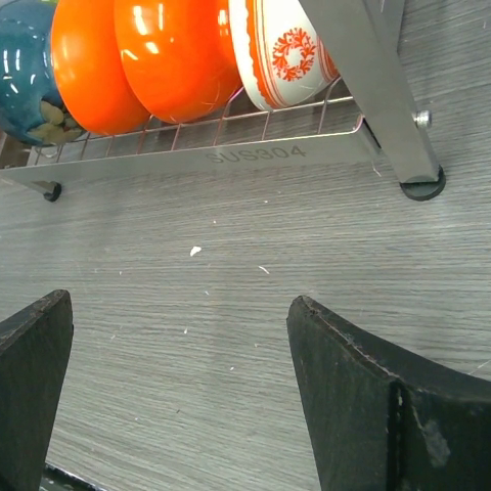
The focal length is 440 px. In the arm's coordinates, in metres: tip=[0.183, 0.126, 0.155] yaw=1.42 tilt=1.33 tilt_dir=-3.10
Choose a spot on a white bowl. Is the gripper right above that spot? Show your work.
White bowl: at (287, 71)
Where the gripper would land: (340, 357)
Gap right in the picture ≈ 0.029 m, after correcting for the viewing angle (in raw pixels, the point is left of the landing spot)
Gap up in the picture ≈ 0.123 m
Picture right, in the arm's axes = (cos(yaw), sin(yaw)) = (cos(1.42), sin(1.42)) = (0.150, 0.989)
Picture up, in the arm's axes = (-sin(yaw), cos(yaw)) = (-0.989, 0.150)
Move = gap right * picture right + gap up * picture up = 0.029 * (0.150, 0.989) + 0.123 * (-0.989, 0.150) = (-0.117, 0.047) m
New position = tip + move = (0.183, 0.126) + (-0.117, 0.047) = (0.066, 0.173) m
Distance to move = sqrt((-0.117)^2 + 0.047^2) = 0.126 m
Lined up (within 0.02 m)? 0.126 >= 0.02, so no
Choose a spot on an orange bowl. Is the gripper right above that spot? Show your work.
Orange bowl: at (173, 36)
Where the gripper would land: (340, 357)
Gap right in the picture ≈ -0.027 m
Gap up in the picture ≈ 0.167 m
Picture right, in the arm's axes = (cos(yaw), sin(yaw)) = (cos(1.42), sin(1.42)) = (0.150, 0.989)
Picture up, in the arm's axes = (-sin(yaw), cos(yaw)) = (-0.989, 0.150)
Move = gap right * picture right + gap up * picture up = -0.027 * (0.150, 0.989) + 0.167 * (-0.989, 0.150) = (-0.169, -0.002) m
New position = tip + move = (0.183, 0.126) + (-0.169, -0.002) = (0.014, 0.124) m
Distance to move = sqrt((-0.169)^2 + (-0.002)^2) = 0.169 m
Lined up (within 0.02 m)? 0.169 >= 0.02, so no
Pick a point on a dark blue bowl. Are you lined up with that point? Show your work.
Dark blue bowl: at (10, 35)
Where the gripper would land: (340, 357)
Gap right in the picture ≈ -0.163 m
Gap up in the picture ≈ 0.235 m
Picture right, in the arm's axes = (cos(yaw), sin(yaw)) = (cos(1.42), sin(1.42)) = (0.150, 0.989)
Picture up, in the arm's axes = (-sin(yaw), cos(yaw)) = (-0.989, 0.150)
Move = gap right * picture right + gap up * picture up = -0.163 * (0.150, 0.989) + 0.235 * (-0.989, 0.150) = (-0.257, -0.126) m
New position = tip + move = (0.183, 0.126) + (-0.257, -0.126) = (-0.074, 0.000) m
Distance to move = sqrt((-0.257)^2 + (-0.126)^2) = 0.286 m
Lined up (within 0.02 m)? 0.286 >= 0.02, so no
